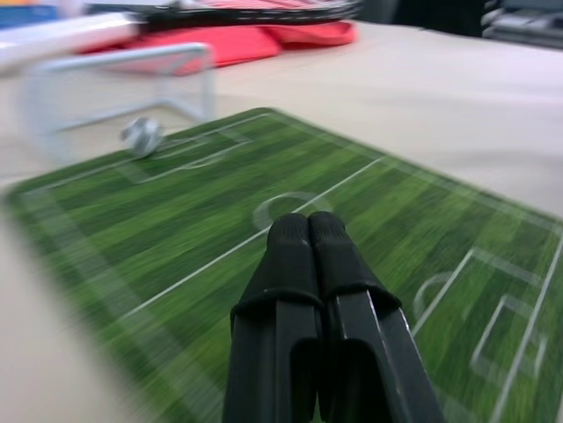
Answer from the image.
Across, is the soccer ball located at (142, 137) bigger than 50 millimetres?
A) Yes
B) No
B
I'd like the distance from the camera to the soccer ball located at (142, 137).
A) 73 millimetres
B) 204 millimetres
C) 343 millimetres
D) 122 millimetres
B
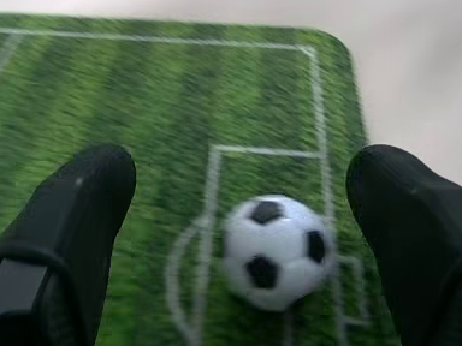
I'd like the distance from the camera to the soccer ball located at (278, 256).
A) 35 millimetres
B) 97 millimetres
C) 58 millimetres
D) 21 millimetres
B
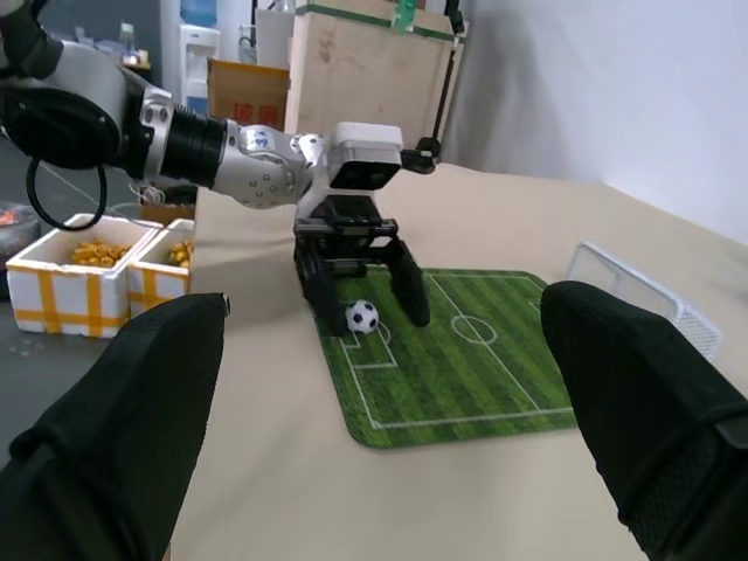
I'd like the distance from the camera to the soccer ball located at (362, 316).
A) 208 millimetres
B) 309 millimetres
B
